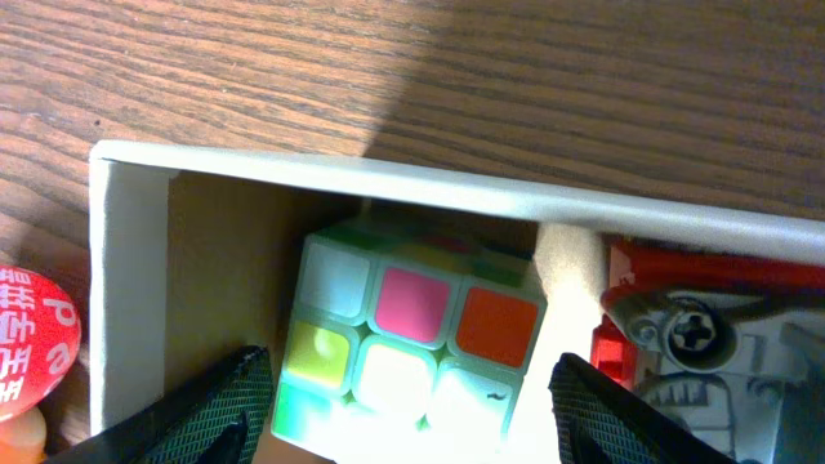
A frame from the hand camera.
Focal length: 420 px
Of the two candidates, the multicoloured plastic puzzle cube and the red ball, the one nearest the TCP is the multicoloured plastic puzzle cube.
